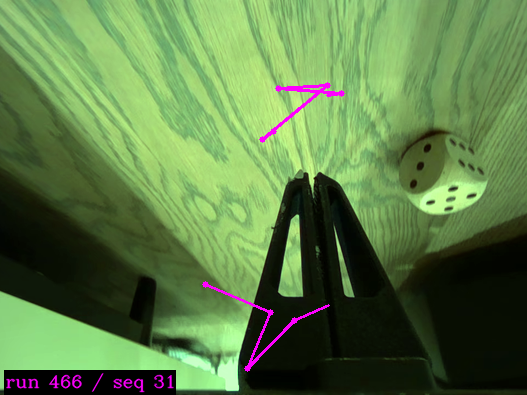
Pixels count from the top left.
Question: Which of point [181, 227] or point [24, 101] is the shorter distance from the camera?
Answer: point [24, 101]

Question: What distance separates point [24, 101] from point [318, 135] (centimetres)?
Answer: 20.7 cm

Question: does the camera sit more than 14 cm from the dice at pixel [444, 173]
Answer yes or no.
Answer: yes

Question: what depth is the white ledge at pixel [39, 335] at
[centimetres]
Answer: 26.2 cm

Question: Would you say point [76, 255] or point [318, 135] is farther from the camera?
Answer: point [76, 255]

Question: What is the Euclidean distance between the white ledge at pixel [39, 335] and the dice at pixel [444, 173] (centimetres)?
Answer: 31.3 cm

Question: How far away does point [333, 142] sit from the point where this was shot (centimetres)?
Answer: 28.6 cm

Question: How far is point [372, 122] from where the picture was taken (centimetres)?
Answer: 26.7 cm

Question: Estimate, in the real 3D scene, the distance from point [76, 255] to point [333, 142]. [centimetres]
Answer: 37.3 cm

